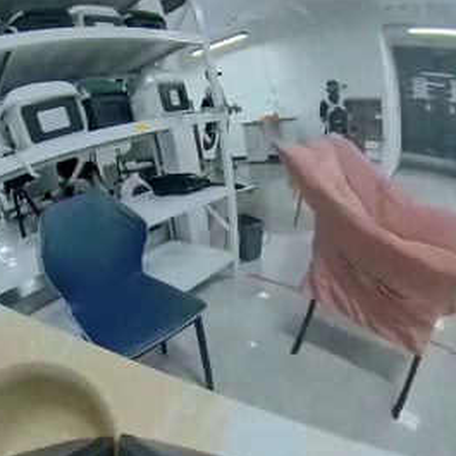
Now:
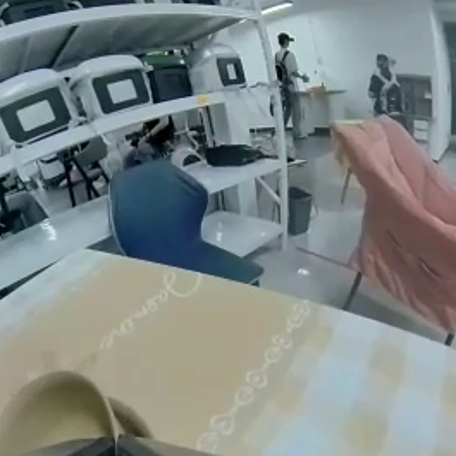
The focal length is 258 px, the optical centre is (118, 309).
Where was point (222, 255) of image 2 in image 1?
[163, 289]
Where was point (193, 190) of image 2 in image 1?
[131, 222]
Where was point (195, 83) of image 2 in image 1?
[136, 110]
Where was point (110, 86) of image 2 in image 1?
[41, 114]
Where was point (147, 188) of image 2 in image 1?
[80, 221]
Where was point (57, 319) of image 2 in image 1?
out of view
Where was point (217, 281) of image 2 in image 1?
[89, 348]
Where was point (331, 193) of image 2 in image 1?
[284, 217]
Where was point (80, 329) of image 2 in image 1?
out of view
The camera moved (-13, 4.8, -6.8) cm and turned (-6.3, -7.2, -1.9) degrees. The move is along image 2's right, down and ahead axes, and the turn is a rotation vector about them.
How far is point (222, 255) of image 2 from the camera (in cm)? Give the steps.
In image 1: (163, 289)
Lens distortion: too large to triangulate
Depth by eye ≈ 100.7 cm
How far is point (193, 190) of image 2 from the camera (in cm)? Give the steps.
In image 1: (131, 222)
Lens distortion: too large to triangulate
Depth by eye ≈ 101.2 cm
